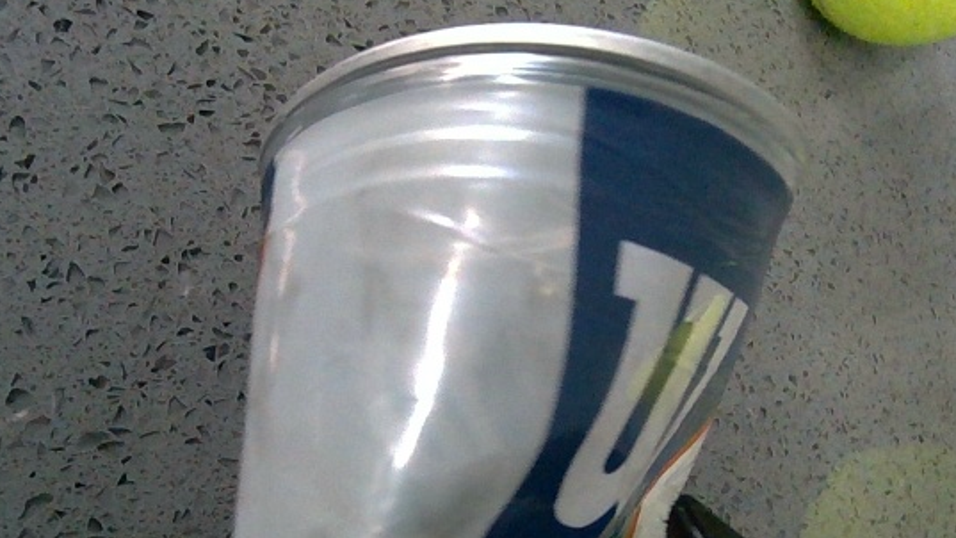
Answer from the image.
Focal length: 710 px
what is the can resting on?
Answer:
a speckled grey surface
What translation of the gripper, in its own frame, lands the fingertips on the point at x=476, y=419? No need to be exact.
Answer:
Roughly 0 in left, 1 in up and 1 in back.
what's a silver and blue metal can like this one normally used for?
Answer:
holding a drink
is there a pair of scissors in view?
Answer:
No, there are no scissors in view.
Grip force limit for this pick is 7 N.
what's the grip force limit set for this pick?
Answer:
The grip force limit is 7 N.
